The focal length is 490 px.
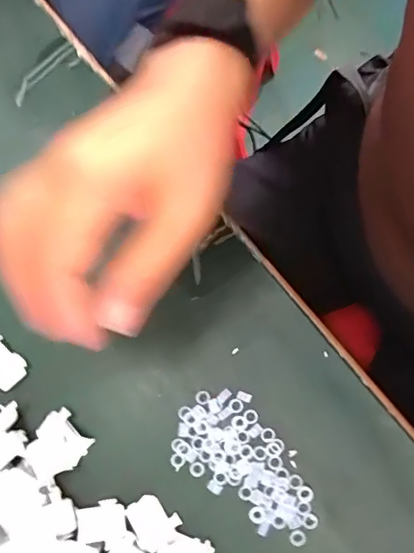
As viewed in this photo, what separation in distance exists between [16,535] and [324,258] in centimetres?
40.0

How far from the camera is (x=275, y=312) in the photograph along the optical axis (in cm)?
31.5

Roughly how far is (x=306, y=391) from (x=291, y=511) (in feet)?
0.24

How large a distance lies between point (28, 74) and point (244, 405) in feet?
0.94

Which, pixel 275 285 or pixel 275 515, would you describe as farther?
pixel 275 285

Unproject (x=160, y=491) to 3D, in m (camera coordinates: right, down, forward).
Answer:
(-0.030, 0.136, 0.289)

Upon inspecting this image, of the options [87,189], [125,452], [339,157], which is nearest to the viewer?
[87,189]

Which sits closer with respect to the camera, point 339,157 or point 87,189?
point 87,189

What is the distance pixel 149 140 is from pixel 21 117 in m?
0.21

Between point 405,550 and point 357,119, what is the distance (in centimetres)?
39.6

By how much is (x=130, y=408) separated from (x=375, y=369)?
0.981ft

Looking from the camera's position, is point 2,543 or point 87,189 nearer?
point 87,189

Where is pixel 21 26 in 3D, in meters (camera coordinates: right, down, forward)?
(-0.136, -0.178, 0.395)

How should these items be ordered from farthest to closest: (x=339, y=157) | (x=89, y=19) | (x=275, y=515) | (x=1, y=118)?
1. (x=89, y=19)
2. (x=339, y=157)
3. (x=1, y=118)
4. (x=275, y=515)

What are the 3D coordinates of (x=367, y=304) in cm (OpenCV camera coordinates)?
(17.8, 3.4, 54.1)

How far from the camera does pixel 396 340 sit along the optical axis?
0.51m

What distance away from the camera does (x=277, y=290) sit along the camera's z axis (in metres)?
0.32

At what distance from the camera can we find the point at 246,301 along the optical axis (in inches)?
12.69

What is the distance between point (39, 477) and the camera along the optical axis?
0.962 feet

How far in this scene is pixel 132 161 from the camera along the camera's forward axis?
0.22m

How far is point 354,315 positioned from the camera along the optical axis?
1.893 ft

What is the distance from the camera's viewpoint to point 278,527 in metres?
0.27

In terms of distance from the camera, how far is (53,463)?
30.0cm
